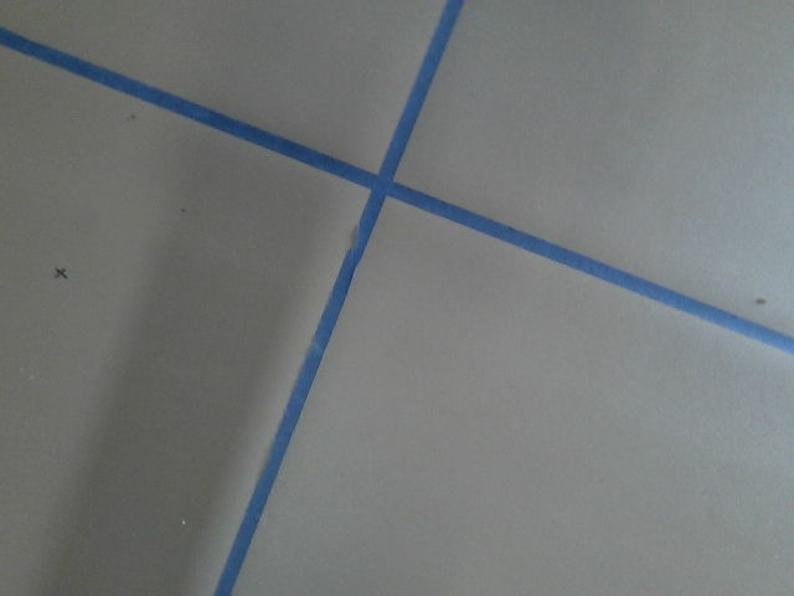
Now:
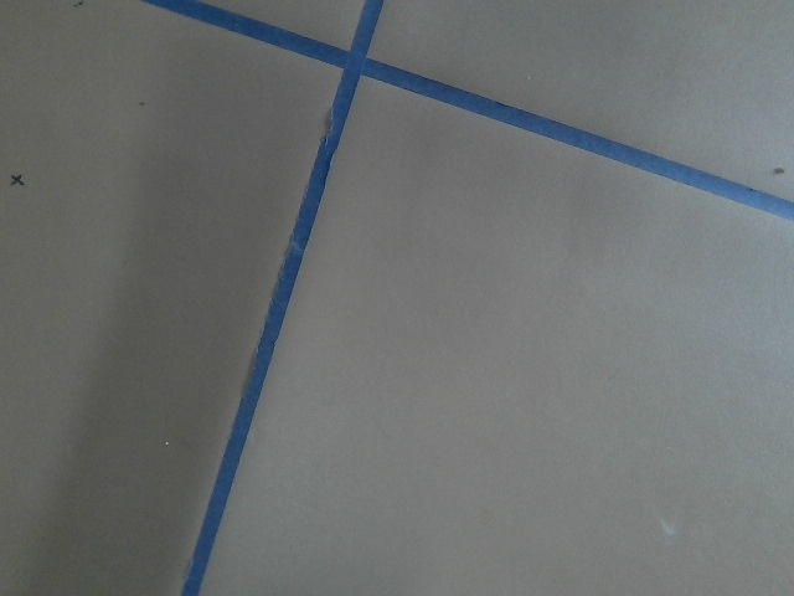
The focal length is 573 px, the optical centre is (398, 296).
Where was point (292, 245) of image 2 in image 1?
[313, 345]
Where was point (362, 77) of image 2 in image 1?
[388, 198]
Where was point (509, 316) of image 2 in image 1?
[509, 420]
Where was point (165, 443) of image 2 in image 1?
[183, 523]
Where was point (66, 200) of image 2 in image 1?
[107, 294]
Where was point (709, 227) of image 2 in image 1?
[695, 349]
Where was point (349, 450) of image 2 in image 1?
[354, 537]
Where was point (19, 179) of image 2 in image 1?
[62, 272]
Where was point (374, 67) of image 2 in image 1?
[399, 190]
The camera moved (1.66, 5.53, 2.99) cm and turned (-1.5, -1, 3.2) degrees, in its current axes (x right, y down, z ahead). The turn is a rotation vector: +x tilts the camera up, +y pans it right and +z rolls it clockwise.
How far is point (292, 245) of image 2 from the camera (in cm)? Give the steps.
Match in image 1: (313, 345)
Lens distortion: small
Corrected for the turn = (313, 345) rotated by (1.5, 1, -3.2) degrees = (326, 334)
Parallax in y = 334 - 245 = 89 px
Pixels from centre = 334 - 296 = 38 px
Depth = (focal length * move down - pixels from centre * move ahead) / parallax = (573 * 5.53 - 38 * 2.99) / 89 = (3168.69 - 113.62) / 89 = 3055.07 / 89 = 34.3 cm
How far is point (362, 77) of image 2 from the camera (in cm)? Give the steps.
Match in image 1: (388, 198)
Lens distortion: small
Corrected for the turn = (388, 198) rotated by (1.5, 1, -3.2) degrees = (392, 183)
Parallax in y = 183 - 77 = 106 px
Pixels from centre = 183 - 296 = -113 px
Depth = (focal length * move down - pixels from centre * move ahead) / parallax = (573 * 5.53 - (-113) * 2.99) / 106 = (3168.69 - (-337.87)) / 106 = 3506.56 / 106 = 33.1 cm
